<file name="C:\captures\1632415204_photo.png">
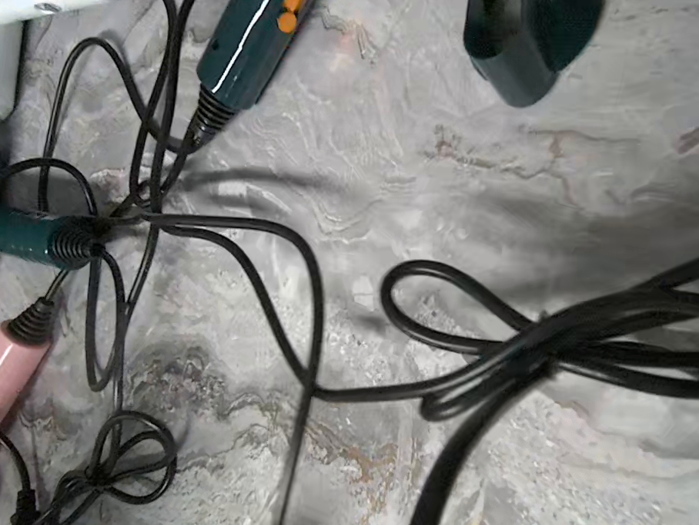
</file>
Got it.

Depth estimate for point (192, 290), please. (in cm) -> 31.8 centimeters
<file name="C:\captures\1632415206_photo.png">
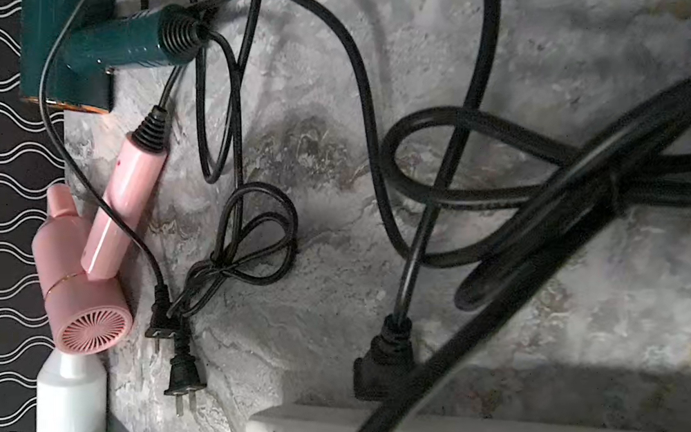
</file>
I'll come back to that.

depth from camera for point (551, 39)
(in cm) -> 17.3 centimeters
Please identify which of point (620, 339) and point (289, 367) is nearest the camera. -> point (620, 339)
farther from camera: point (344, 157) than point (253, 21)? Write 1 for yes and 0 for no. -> 0
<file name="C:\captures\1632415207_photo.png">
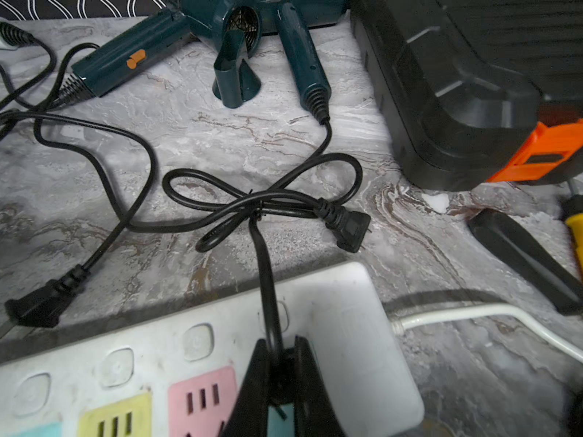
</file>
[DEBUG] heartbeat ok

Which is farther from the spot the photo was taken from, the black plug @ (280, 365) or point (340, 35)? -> point (340, 35)
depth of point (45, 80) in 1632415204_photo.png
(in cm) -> 47.1 centimeters
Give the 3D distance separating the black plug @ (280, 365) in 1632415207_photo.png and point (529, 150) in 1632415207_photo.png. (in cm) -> 19.4 centimeters
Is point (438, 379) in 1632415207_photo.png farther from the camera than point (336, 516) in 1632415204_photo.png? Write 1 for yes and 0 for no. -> 0
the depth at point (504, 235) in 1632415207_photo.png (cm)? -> 17.1 centimeters
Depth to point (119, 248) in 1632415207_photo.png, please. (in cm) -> 18.1 centimeters
